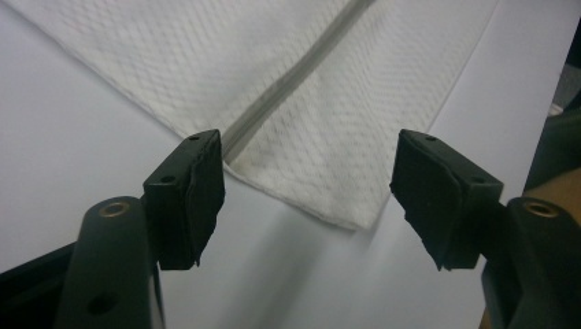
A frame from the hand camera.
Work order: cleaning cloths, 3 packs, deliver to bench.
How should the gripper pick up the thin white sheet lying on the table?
Pinch it gently near an edge and lift slowly so it doesn't tear or slip.
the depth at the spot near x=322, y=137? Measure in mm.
Roughly 169 millimeters
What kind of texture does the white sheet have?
A fine, regular embossed pattern
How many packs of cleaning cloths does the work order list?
3 packs
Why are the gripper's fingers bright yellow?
They aren't yellow; they're black or very dark.
